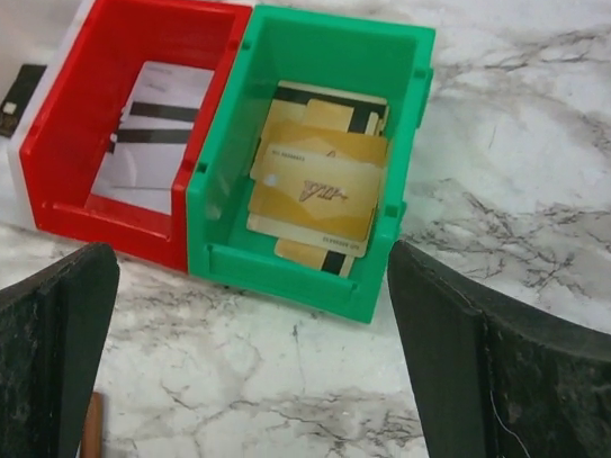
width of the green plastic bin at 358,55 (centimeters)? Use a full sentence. The width across the green plastic bin at 358,55 works out to 11.7 cm.
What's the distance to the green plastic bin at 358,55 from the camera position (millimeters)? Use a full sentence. Relative to the camera, the green plastic bin at 358,55 sits at a depth of 333 mm.
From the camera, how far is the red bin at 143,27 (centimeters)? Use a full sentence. From the viewpoint of this photo, the red bin at 143,27 is 37.2 cm away.
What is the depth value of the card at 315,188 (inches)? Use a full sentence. Measured from the camera, the card at 315,188 is 13.7 in away.
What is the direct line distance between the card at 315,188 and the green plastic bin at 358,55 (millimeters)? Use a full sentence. The actual distance between the card at 315,188 and the green plastic bin at 358,55 is close to 96 mm.
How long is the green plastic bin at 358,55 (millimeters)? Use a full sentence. The longest measurement of the green plastic bin at 358,55 is around 183 mm.
